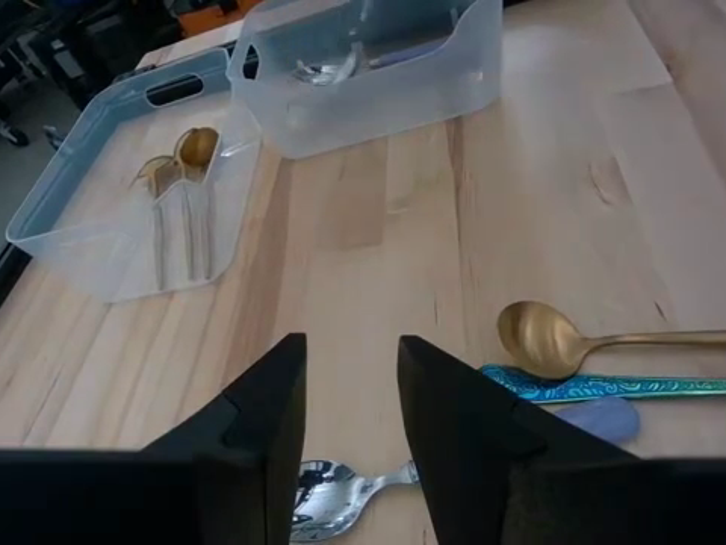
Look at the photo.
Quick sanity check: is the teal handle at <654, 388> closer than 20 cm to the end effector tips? yes
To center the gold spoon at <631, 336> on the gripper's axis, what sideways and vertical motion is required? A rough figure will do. right 13 cm, down 4 cm
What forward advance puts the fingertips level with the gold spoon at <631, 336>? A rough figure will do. 10 cm
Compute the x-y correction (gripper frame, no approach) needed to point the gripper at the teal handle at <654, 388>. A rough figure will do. right 13 cm, down 6 cm
